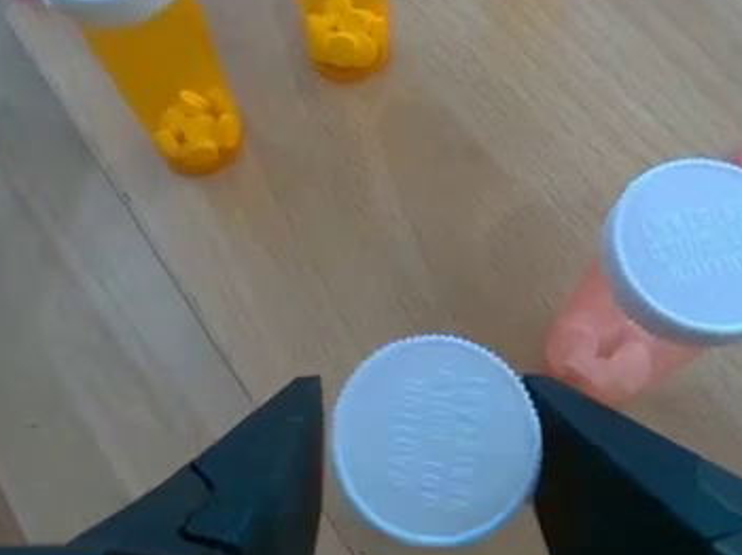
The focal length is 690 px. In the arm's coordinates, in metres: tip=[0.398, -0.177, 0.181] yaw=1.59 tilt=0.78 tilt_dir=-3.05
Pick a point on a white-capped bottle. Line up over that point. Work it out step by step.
White-capped bottle: at (437, 437)
Spot straight below the gripper: (435, 402)
Offset right in the image ≈ 0.000 m
Offset up in the image ≈ -0.010 m
Image right, in the arm's axes = (cos(yaw), sin(yaw)) = (cos(1.59), sin(1.59)) = (-0.019, 1.000)
Image up, in the arm's axes = (-sin(yaw), cos(yaw)) = (-1.000, -0.019)
Move = offset right · image right + offset up · image up = 0.000 · (-0.019, 1.000) + (-0.010) · (-1.000, -0.019) = (0.010, 0.000) m
Target = tip + move = (0.398, -0.177) + (0.010, 0.000) = (0.408, -0.177) m
Length of the move = √(0.010² + 0.000²) = 0.010 m
Already lined up (within 0.02 m)? 0.010 < 0.02, so yes
